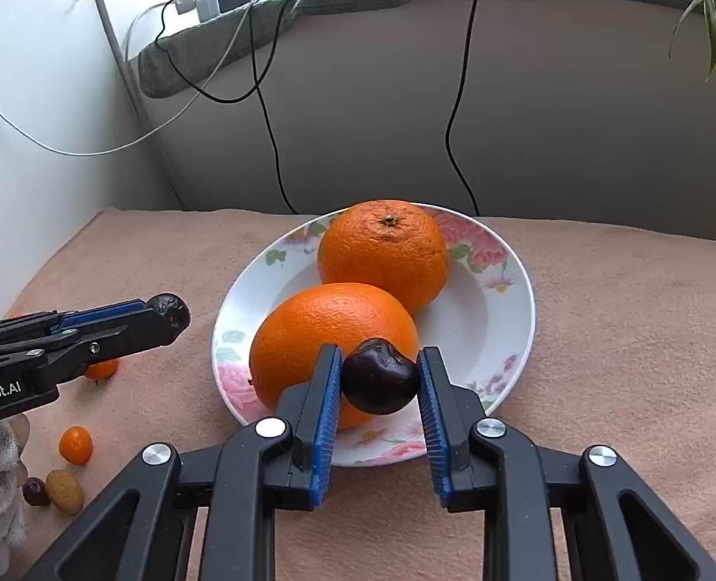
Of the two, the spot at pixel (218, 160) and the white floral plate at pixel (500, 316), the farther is the spot at pixel (218, 160).
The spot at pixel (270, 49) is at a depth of 349mm.
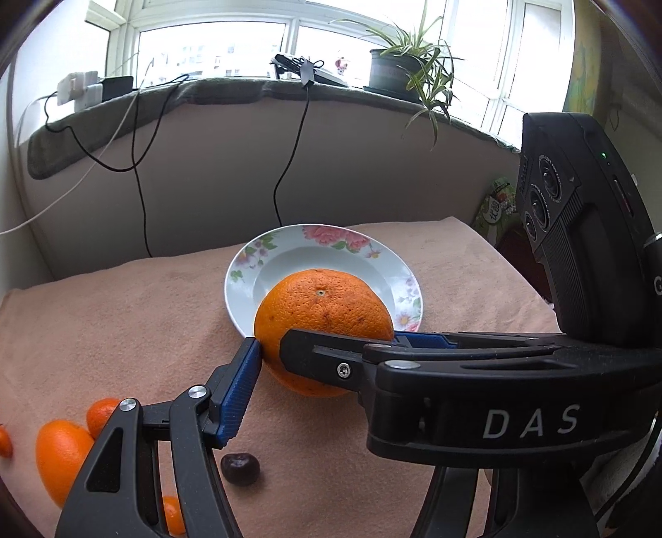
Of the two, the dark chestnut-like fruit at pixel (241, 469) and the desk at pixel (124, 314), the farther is the desk.
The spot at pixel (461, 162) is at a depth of 557mm.
